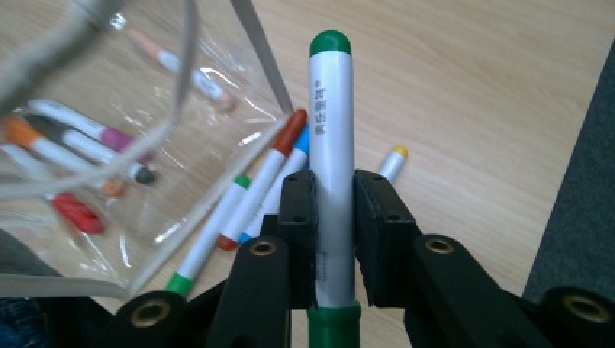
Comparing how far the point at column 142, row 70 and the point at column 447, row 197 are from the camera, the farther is the point at column 142, row 70.
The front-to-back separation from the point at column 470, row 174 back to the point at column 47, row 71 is 0.06 m.
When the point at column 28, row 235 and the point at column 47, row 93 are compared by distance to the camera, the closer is the point at column 28, row 235.
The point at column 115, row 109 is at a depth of 0.30 m.
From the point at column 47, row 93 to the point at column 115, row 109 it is 0.08 m.
